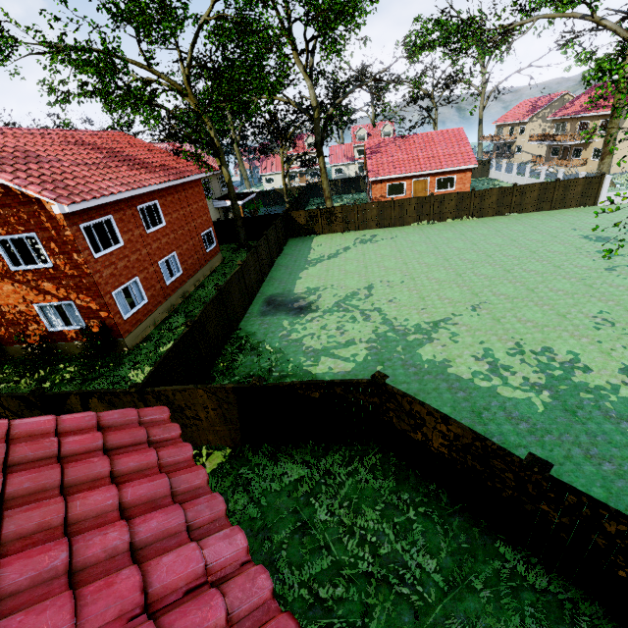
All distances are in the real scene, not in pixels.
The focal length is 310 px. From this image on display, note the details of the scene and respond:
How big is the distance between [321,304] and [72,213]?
37.3 ft

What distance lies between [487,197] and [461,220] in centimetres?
257

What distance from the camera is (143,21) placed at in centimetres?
1817

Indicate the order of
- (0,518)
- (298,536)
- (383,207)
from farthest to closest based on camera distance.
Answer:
1. (383,207)
2. (298,536)
3. (0,518)

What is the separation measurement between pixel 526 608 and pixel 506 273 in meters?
15.5

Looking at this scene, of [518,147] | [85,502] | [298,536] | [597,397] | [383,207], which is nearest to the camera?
[85,502]

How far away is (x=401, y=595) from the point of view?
5.82 m

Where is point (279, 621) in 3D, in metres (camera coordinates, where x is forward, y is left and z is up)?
(2.80, 0.31, -2.74)

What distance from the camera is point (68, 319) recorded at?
17.4 meters

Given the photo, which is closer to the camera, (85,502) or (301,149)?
(85,502)

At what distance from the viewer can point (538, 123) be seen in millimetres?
52969

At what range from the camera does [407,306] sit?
50.4 ft

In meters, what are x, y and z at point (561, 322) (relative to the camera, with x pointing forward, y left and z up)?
(12.63, -9.97, -0.34)

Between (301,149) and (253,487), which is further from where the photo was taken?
(301,149)

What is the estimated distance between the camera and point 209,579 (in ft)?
10.1

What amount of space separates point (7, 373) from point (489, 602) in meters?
19.2

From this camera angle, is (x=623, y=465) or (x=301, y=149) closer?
(x=623, y=465)

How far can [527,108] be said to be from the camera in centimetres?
5625

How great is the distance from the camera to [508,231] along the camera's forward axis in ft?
76.8

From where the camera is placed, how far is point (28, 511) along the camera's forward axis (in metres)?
3.09

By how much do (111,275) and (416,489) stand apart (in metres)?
14.5

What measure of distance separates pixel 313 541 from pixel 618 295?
16179mm

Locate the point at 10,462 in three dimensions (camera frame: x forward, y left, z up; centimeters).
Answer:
(366, 354, -173)
